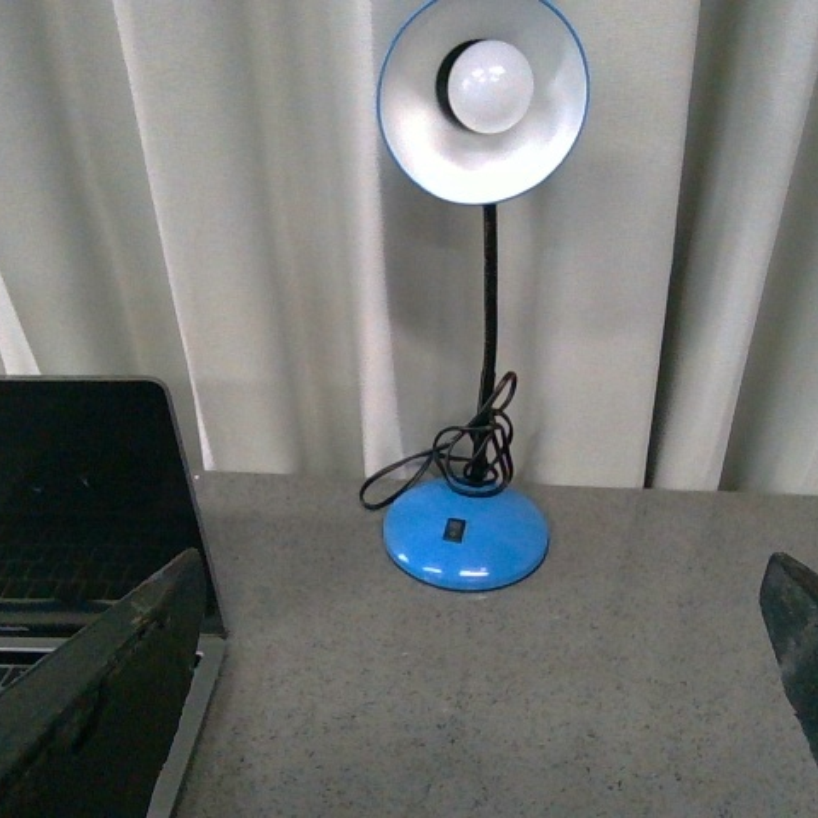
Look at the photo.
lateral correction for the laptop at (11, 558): left
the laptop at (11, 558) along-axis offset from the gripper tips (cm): 25.4
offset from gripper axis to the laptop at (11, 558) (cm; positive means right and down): [-27.0, 22.6]
